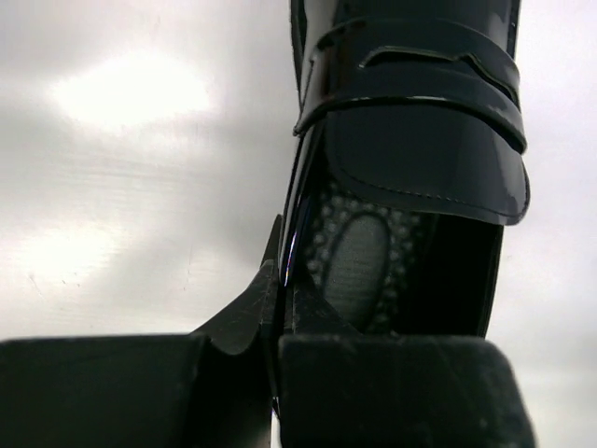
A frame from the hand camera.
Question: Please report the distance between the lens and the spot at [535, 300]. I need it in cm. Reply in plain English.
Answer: The spot at [535, 300] sits 32.6cm from the camera.

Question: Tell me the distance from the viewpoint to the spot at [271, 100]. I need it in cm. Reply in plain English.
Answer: From the viewpoint of this photo, the spot at [271, 100] is 25.4cm away.

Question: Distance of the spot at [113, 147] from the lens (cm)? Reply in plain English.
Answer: The spot at [113, 147] lies at roughly 24.7cm from the camera.

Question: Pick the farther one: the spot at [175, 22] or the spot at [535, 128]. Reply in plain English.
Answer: Between the spot at [175, 22] and the spot at [535, 128], the one lying at greater depth is the spot at [535, 128].

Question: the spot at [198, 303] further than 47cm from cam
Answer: No.

